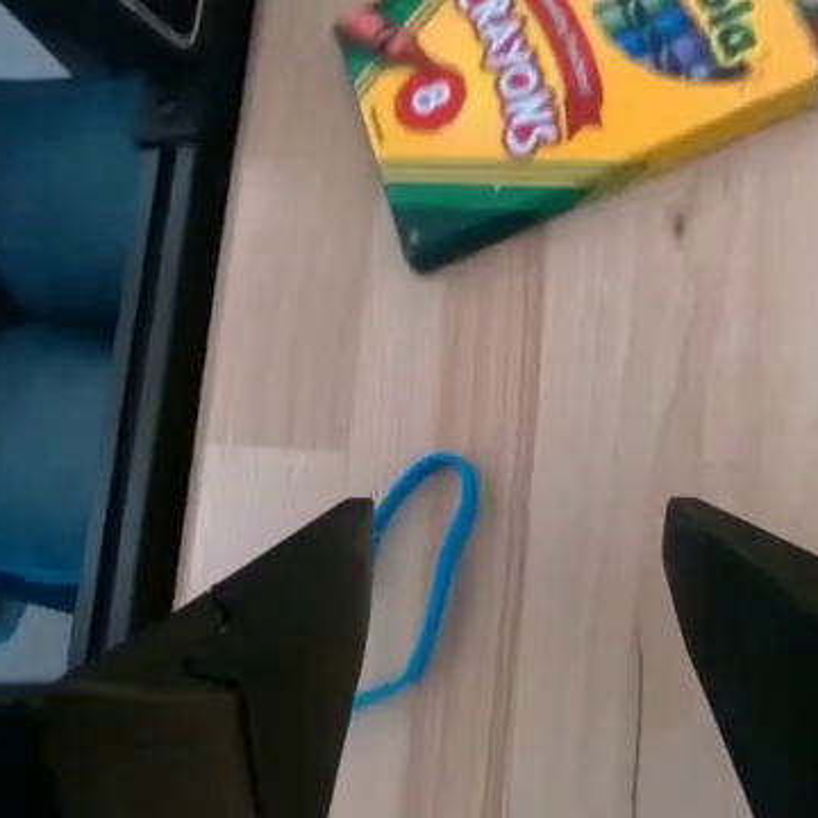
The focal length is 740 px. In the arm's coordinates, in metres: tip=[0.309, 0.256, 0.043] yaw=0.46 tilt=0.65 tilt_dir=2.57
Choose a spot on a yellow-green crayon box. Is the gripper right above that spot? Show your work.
Yellow-green crayon box: at (539, 101)
Going straight down, the gripper lands at: (597, 535)
Gap right in the picture ≈ -0.008 m
Gap up in the picture ≈ 0.097 m
Picture right, in the arm's axes = (cos(yaw), sin(yaw)) = (cos(0.46), sin(0.46)) = (0.896, 0.444)
Picture up, in the arm's axes = (-sin(yaw), cos(yaw)) = (-0.444, 0.896)
Move = gap right · picture right + gap up · picture up = -0.008 · (0.896, 0.444) + 0.097 · (-0.444, 0.896) = (-0.050, 0.083) m
Target = tip + move = (0.309, 0.256) + (-0.050, 0.083) = (0.259, 0.339) m
Length of the move = √((-0.050)² + 0.083²) = 0.097 m
Lined up (within 0.02 m)? 0.097 ≥ 0.02, so no
